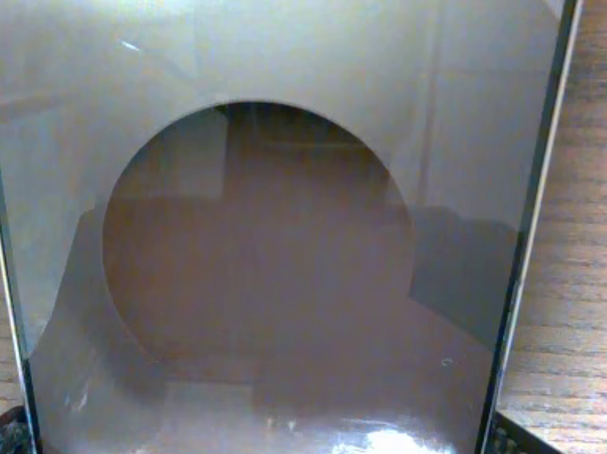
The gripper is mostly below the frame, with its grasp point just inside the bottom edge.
Question: Looking at this photo, what's the depth of the phone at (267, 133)? (in m)
Answer: 0.074

